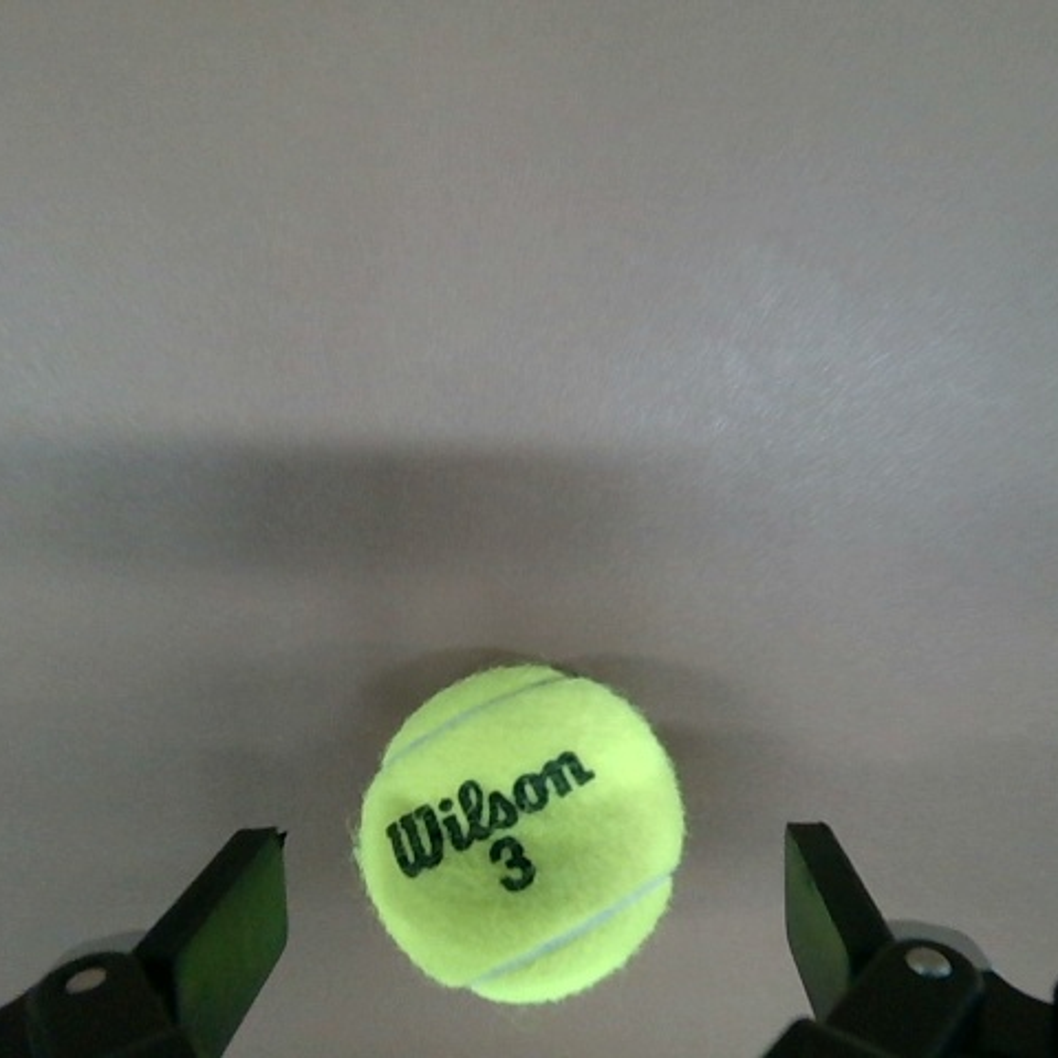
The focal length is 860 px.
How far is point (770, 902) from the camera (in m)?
0.216
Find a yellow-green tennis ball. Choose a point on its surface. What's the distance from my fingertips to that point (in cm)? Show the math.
Where the fingertips would meet: pixel (535, 843), depth ≈ 16.4 cm
Yellow-green tennis ball: pixel (521, 843), depth ≈ 15.9 cm
Forward = object depth - fingertip depth = 15.9 - 16.4 = -0.5 cm
Right of the fingertips ≈ -0.2 cm
Down from the fingertips ≈ -0.2 cm
Straight-line distance = √(forward² + right² + down²) = √((-0.5)² + (-0.2)² + (-0.2)²) = 0.6 cm
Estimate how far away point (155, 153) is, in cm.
19.8
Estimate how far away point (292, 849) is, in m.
0.213
